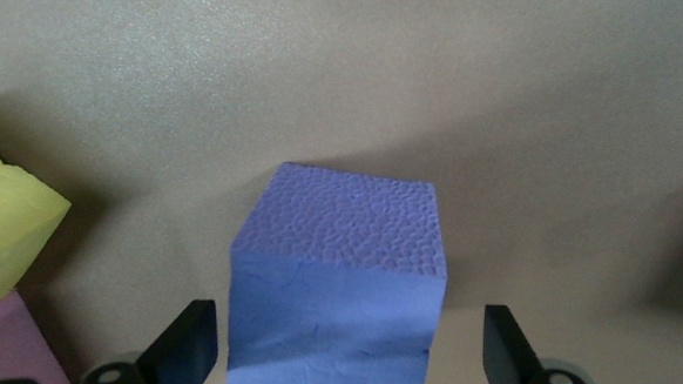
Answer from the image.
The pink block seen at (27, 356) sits 16 centimeters from the gripper's fingertips.
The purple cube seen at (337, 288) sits 5 centimeters from the gripper's fingertips.
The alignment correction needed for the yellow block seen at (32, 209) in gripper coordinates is 12 centimeters left and 4 centimeters up.
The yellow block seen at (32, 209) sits 13 centimeters from the gripper's fingertips.
